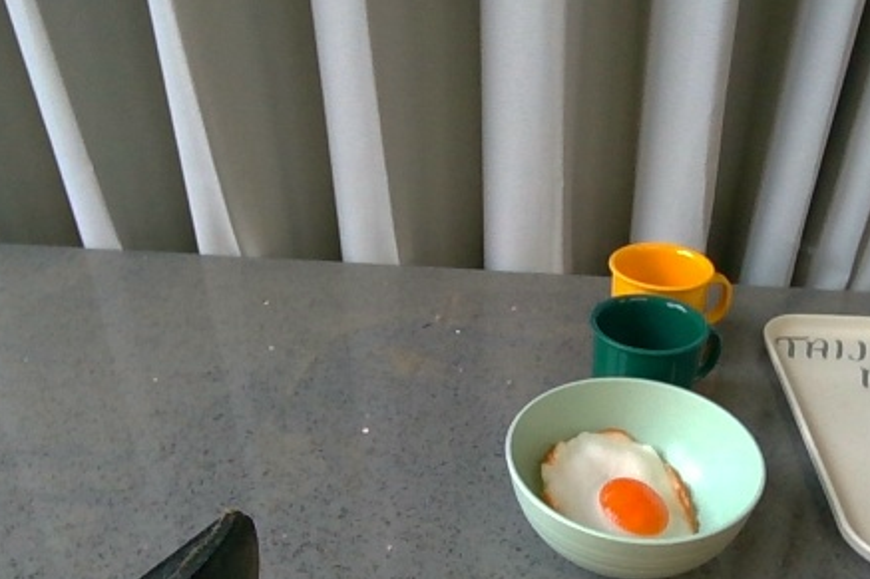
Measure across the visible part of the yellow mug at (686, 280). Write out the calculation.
Physical size ~ 9.7 cm
Edges: (609, 260), (732, 293)
Size in pixels = sqrt((732 - 609)**2 + (293 - 260)**2) = 127 px
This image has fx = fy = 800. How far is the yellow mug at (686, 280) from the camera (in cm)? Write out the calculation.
Distance = focal length * physical size / size in pixels = 800 * 9.7 / 127 = 61.1 cm
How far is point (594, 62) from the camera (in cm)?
61.5
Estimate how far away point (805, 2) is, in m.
0.56
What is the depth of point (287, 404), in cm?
53.8
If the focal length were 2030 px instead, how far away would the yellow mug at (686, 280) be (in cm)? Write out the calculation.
Distance = focal length * physical size / size in pixels = 2030 * 9.7 / 127 = 155.0 cm
